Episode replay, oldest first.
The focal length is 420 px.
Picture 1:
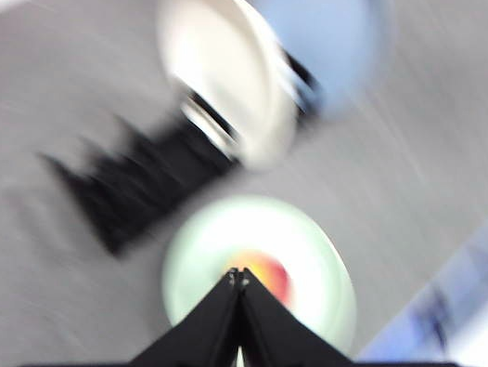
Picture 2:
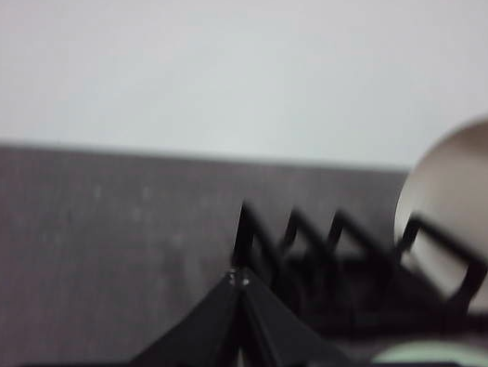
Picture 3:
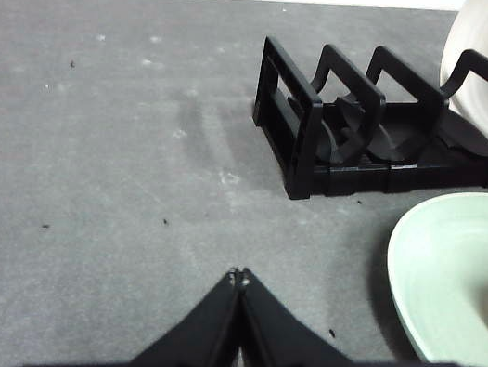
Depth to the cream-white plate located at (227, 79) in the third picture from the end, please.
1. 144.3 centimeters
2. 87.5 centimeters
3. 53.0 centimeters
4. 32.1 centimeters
3.

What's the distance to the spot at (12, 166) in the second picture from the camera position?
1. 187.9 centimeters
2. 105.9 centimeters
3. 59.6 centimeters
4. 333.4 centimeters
3.

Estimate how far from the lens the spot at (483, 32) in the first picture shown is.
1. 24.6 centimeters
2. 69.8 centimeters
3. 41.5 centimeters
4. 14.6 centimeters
2.

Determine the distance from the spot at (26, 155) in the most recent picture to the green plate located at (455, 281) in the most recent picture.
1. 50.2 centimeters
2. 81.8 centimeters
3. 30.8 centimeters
3.

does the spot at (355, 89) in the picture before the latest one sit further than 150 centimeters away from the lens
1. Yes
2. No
2.

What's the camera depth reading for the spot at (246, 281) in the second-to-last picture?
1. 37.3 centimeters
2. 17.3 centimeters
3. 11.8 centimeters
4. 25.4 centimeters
3.

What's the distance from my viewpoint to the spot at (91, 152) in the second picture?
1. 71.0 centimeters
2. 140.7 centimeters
1.

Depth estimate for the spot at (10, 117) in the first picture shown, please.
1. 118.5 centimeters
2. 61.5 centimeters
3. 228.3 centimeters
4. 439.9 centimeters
2.

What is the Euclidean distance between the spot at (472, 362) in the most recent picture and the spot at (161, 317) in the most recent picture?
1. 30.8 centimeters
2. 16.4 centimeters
2.

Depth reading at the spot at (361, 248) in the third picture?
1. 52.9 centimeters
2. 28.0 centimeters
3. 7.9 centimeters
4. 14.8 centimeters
2.

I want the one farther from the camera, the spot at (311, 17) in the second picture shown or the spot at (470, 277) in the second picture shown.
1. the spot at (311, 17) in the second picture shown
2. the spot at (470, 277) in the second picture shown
1.

